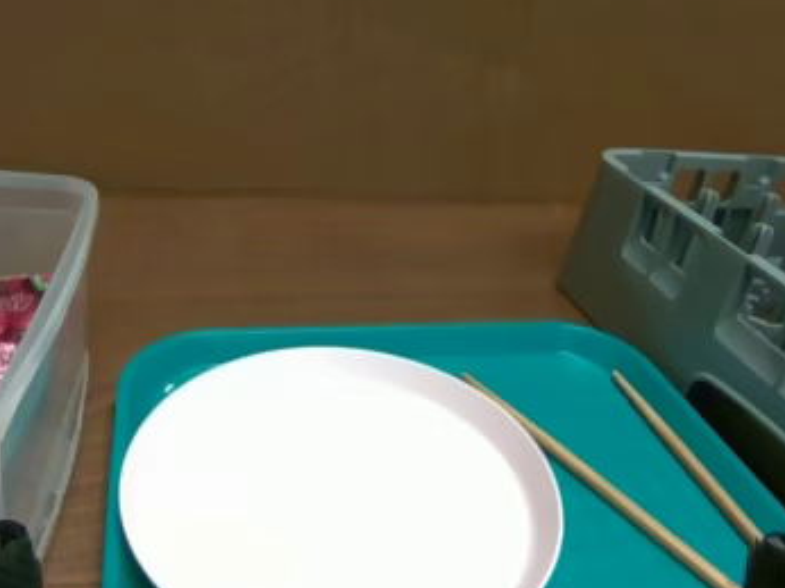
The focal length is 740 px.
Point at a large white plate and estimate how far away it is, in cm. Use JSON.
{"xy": [343, 511], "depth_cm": 32.2}
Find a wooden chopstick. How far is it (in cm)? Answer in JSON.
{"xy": [631, 511], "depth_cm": 34.7}
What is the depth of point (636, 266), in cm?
47.8
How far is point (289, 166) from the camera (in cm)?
61.7
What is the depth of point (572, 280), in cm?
54.6
